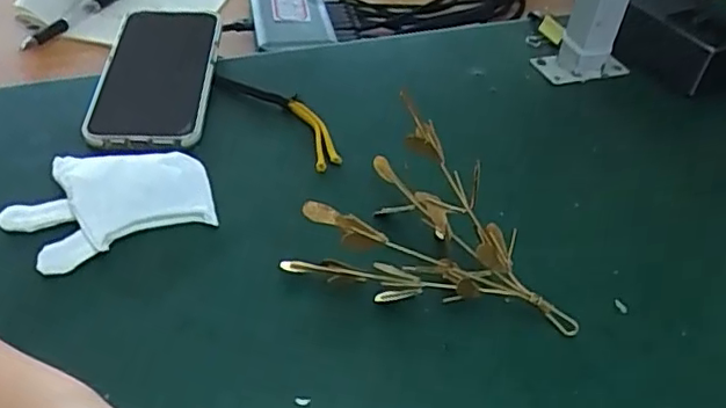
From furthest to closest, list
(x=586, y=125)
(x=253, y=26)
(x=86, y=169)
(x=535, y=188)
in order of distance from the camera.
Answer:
(x=253, y=26), (x=586, y=125), (x=535, y=188), (x=86, y=169)

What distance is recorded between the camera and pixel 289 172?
45.5cm

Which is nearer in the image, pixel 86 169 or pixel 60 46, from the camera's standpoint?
pixel 86 169

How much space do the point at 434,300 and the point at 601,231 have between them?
0.435 ft

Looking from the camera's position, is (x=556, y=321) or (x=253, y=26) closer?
(x=556, y=321)

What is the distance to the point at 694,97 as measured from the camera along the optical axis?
0.568 metres

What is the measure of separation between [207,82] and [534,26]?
0.319 metres

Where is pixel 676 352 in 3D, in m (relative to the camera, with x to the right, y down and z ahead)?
(0.181, 0.086, 0.386)

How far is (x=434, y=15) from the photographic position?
0.662 m

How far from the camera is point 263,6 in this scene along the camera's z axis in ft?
2.134

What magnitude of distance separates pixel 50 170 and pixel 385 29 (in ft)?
1.105

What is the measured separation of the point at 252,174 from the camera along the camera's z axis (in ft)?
1.482

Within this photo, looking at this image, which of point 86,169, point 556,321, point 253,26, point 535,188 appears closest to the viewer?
point 556,321

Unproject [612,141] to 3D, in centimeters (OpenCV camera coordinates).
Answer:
(19.2, -4.8, 51.5)

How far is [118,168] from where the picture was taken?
0.432 meters

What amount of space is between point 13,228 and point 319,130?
210 mm

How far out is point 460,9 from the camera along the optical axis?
0.695m

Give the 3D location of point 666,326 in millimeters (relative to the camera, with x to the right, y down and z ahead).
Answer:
(180, 73, 398)

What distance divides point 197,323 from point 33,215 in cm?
12.6

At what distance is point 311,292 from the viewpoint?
0.394m

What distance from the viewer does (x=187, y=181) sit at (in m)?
0.432

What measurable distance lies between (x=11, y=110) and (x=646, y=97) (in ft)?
1.669
